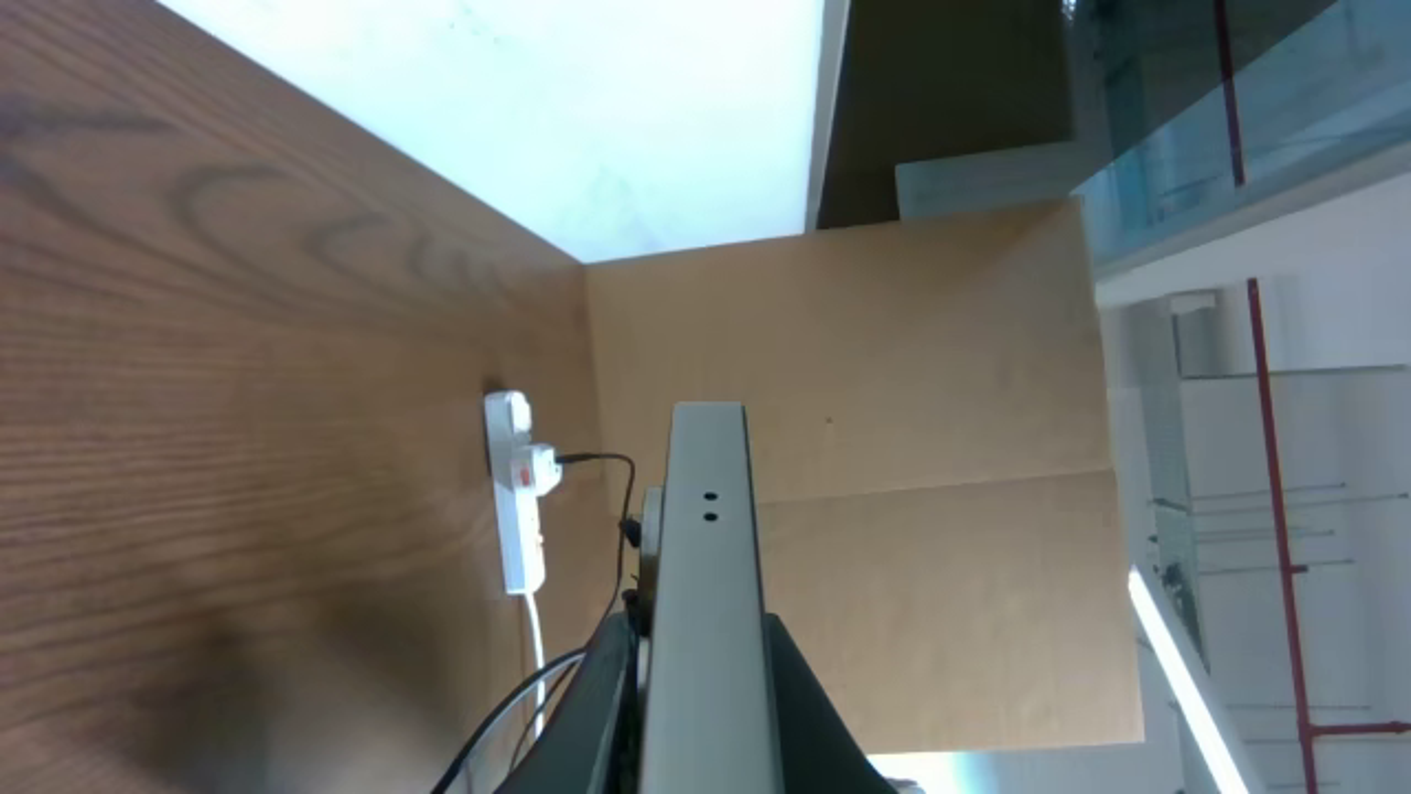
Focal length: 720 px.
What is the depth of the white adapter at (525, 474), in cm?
76.8
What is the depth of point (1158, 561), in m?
3.344
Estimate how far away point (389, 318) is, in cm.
56.8
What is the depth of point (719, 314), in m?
1.125
